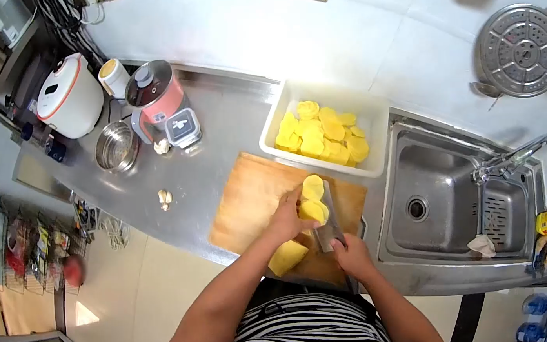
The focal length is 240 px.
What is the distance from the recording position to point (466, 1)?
250 millimetres

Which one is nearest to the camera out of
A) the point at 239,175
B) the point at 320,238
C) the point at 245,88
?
the point at 320,238

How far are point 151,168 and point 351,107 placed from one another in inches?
24.90

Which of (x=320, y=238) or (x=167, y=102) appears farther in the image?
(x=167, y=102)

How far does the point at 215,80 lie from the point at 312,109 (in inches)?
13.06

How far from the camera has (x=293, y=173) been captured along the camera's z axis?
2.124 feet

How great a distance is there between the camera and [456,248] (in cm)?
69.1

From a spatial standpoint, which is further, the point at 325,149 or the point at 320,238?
the point at 325,149

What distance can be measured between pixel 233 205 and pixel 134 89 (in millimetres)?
466

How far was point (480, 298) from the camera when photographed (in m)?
1.082

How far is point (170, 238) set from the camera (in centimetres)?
60.2

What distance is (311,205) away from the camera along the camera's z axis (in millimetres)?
559

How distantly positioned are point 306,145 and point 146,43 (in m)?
0.689

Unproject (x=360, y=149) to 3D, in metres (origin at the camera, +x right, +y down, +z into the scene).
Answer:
(0.238, -0.058, 0.632)

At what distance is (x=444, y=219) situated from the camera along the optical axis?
2.463 ft

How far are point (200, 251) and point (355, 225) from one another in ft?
1.333

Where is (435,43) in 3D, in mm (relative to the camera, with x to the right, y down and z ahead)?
(343, -273, 380)

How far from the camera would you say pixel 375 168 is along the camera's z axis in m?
0.572

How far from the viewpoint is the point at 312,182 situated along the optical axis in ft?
1.848

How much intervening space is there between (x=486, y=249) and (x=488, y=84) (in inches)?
22.23

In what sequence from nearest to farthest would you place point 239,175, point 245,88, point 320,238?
point 320,238, point 239,175, point 245,88

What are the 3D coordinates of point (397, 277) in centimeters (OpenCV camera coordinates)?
(31.9, 29.7, 54.4)

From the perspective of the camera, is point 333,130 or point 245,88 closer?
point 333,130
